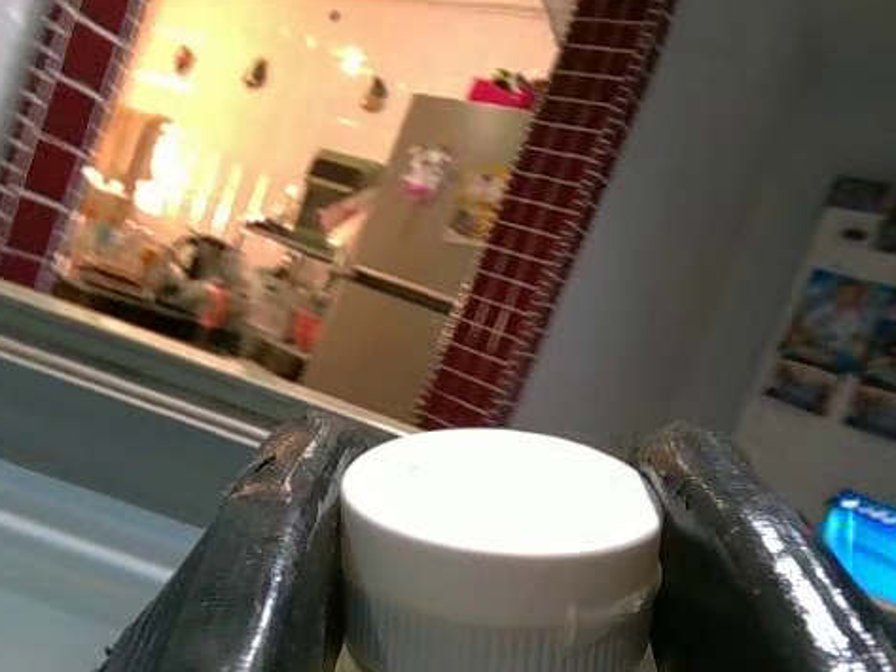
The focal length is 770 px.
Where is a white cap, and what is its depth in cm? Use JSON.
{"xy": [501, 549], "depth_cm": 7.0}
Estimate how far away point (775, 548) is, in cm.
6.6
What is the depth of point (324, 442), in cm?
8.6
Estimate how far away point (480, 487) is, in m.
0.083
